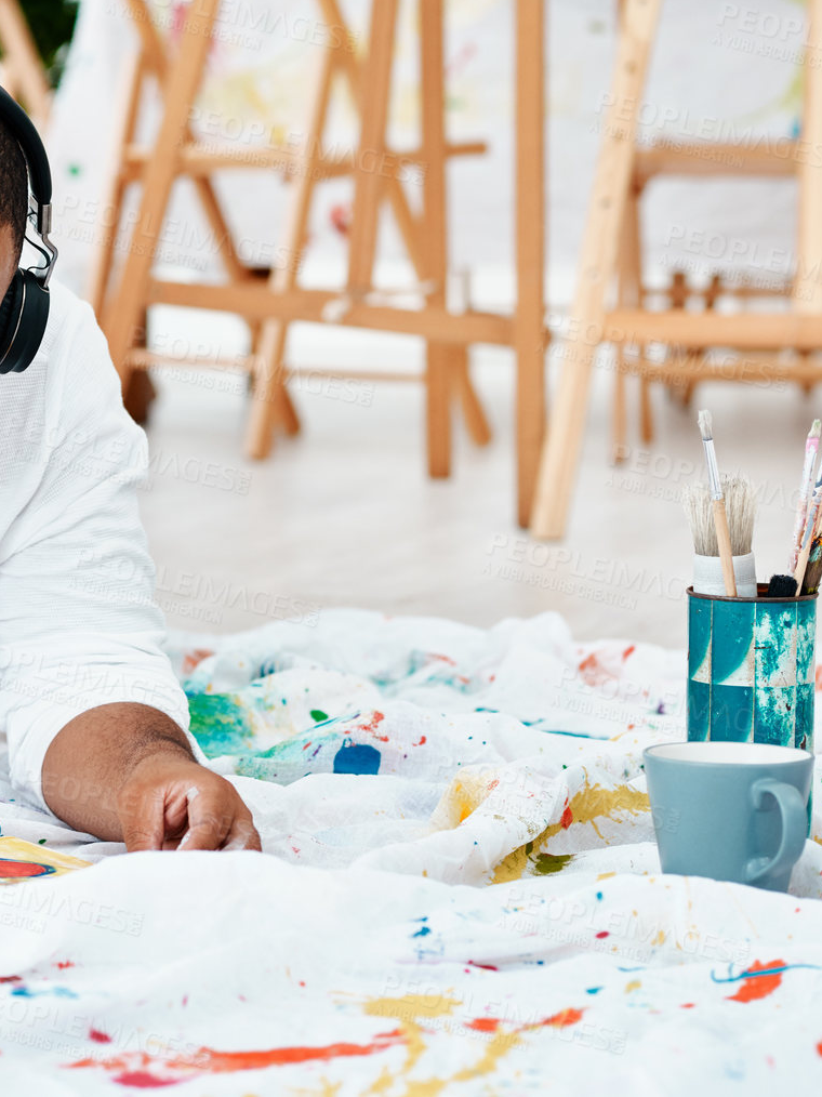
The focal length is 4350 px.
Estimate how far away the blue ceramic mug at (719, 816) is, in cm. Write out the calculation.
Edge pixels: (651, 814), (808, 814)
Real size ≈ 9.2 cm
Size in pixels = 808 − 651 = 157 px
Depth = focal length × real size / size in pixels = 4350 × 9.2 / 157 = 254.9 cm
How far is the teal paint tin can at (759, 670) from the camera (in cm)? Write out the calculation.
Edge pixels: (760, 595), (760, 743)
Real size ≈ 9.1 cm
Size in pixels = 743 − 595 = 148 px
Depth = focal length × real size / size in pixels = 4350 × 9.1 / 148 = 267.5 cm
